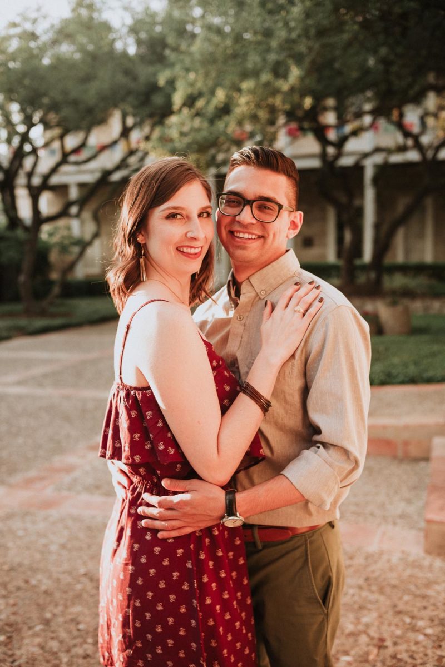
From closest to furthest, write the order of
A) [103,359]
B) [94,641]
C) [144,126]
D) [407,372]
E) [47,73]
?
1. [94,641]
2. [407,372]
3. [103,359]
4. [47,73]
5. [144,126]

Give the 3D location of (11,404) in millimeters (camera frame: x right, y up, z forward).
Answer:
(-2571, -871, 7504)

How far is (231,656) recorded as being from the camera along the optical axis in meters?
1.60

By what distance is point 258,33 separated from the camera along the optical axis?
9211 millimetres

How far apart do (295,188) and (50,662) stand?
2319mm

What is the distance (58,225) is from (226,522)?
18.7m

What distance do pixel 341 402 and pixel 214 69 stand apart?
382 inches

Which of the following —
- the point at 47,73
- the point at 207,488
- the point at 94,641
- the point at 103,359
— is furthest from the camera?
the point at 47,73

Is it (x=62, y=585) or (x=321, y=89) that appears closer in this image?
(x=62, y=585)

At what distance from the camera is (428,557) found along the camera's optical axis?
11.6 ft

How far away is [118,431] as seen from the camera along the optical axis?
167 cm

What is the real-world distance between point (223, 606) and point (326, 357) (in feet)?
2.31

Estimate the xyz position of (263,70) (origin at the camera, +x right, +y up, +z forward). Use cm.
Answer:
(63, 405, 949)

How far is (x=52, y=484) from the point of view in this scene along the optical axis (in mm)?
4871

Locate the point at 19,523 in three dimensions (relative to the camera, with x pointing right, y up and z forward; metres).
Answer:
(-1.39, -1.30, 4.22)

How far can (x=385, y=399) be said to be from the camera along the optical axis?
6523 mm

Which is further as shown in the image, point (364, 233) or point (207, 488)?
point (364, 233)

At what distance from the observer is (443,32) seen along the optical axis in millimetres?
7441

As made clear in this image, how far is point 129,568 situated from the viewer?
5.18 ft

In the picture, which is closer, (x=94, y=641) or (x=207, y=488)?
(x=207, y=488)

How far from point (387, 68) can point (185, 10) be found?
13.9ft

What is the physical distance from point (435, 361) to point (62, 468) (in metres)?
5.06

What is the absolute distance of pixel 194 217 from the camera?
1.66 meters
